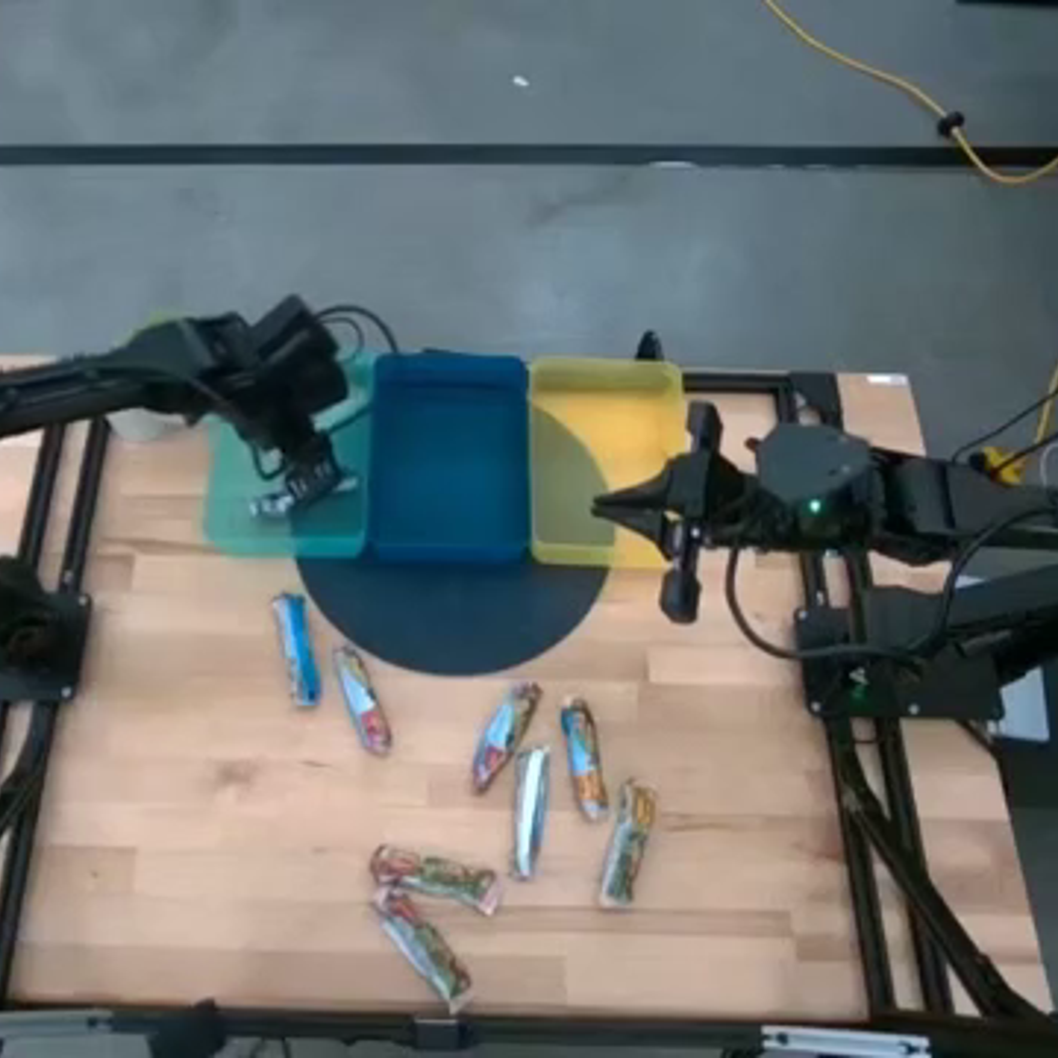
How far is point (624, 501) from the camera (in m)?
0.81
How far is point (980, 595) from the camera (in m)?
0.86
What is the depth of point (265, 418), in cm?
88.3
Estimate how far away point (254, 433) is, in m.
0.90
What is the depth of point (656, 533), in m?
0.76
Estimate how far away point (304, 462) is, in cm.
92.2
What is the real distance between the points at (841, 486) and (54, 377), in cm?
58.8
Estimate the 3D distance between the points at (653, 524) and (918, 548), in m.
0.19
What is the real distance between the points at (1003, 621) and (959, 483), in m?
0.24
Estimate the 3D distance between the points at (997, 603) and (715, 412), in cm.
32.6
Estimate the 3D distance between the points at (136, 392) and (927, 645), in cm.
76.1
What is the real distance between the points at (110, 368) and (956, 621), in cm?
78.4
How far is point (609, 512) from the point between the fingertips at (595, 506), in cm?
2.1
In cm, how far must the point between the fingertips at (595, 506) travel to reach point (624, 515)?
3.5
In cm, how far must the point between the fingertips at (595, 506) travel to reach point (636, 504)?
3.5
